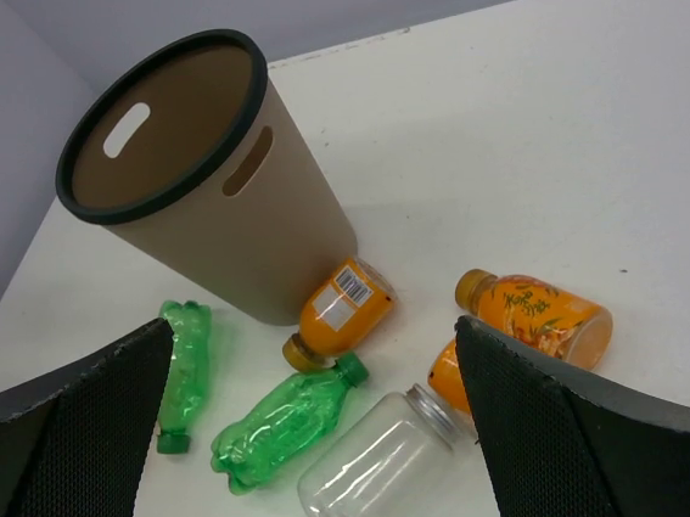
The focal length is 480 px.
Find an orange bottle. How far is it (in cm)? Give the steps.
Location: (355, 298)
Edges: (311, 296), (358, 342)
Size in the image = √((358 - 311)² + (342 - 296)²) = 66 px
True size ≈ 6.1 cm
Distance from the camera = focal length · true size / size in the image = 480 · 6.1 / 66 = 44.4 cm
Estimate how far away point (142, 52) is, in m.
0.905
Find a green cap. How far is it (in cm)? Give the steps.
Location: (351, 366)
Edges: (342, 355), (362, 383)
Size in the image = √((362 - 342)² + (383 - 355)²) = 34 px
True size ≈ 3.0 cm
Distance from the camera = focal length · true size / size in the image = 480 · 3.0 / 34 = 42.4 cm
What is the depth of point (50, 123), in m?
0.942
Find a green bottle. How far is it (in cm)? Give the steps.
Location: (299, 411)
Edges: (225, 471), (361, 364)
Size in the image = √((361 - 225)² + (471 - 364)²) = 173 px
True size ≈ 15.3 cm
Distance from the camera = focal length · true size / size in the image = 480 · 15.3 / 173 = 42.5 cm
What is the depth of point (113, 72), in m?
0.970
